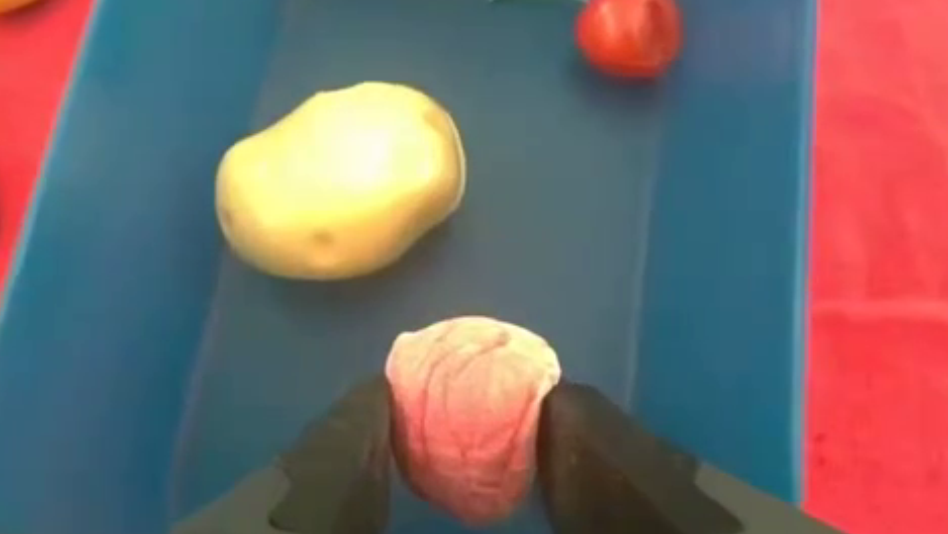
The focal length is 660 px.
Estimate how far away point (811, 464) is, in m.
0.15
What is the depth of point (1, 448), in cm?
10.9
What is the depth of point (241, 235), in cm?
15.0
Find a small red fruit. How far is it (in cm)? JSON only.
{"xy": [627, 25], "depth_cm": 16.2}
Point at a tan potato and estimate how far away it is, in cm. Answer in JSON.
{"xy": [338, 181], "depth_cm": 14.2}
